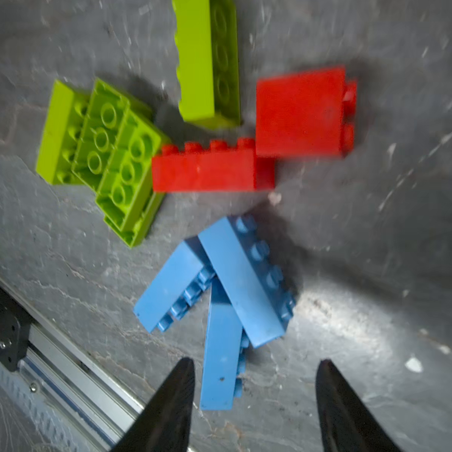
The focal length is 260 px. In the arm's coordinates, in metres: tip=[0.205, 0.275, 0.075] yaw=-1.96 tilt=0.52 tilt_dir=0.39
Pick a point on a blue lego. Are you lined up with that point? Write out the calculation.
Blue lego: at (227, 342)
Where the gripper would land: (288, 326)
Error right in the picture ≈ -0.033 m
Error up in the picture ≈ -0.014 m
Picture right, in the arm's axes = (cos(yaw), sin(yaw)) = (cos(-1.96), sin(-1.96)) = (-0.379, -0.925)
Picture up, in the arm's axes = (-sin(yaw), cos(yaw)) = (0.925, -0.379)
Move = error right × picture right + error up × picture up = -0.033 × (-0.379, -0.925) + (-0.014) × (0.925, -0.379) = (0.000, 0.036) m
Goal = tip + move = (0.205, 0.275) + (0.000, 0.036) = (0.205, 0.311) m
Distance to move = √(0.000² + 0.036²) = 0.036 m
Lined up (within 0.02 m)? 0.036 ≥ 0.02, so no
